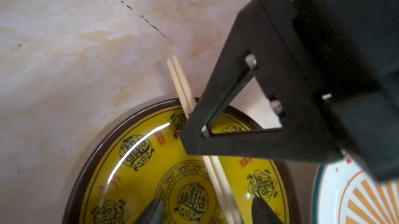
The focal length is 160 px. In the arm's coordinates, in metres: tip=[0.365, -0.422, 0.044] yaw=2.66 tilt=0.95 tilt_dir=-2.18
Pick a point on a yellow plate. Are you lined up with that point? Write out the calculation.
Yellow plate: pixel (127, 172)
Spot straight below the gripper: (200, 206)
Offset right in the picture ≈ -0.054 m
Offset up in the picture ≈ 0.021 m
Picture right, in the arm's axes = (cos(yaw), sin(yaw)) = (cos(2.66), sin(2.66)) = (-0.886, 0.463)
Picture up, in the arm's axes = (-sin(yaw), cos(yaw)) = (-0.463, -0.886)
Move = offset right × picture right + offset up × picture up = -0.054 × (-0.886, 0.463) + 0.021 × (-0.463, -0.886) = (0.038, -0.044) m
Target = tip + move = (0.365, -0.422) + (0.038, -0.044) = (0.403, -0.466) m
Length of the move = √(0.038² + (-0.044)²) = 0.058 m
Lined up (within 0.02 m)? 0.058 ≥ 0.02, so no
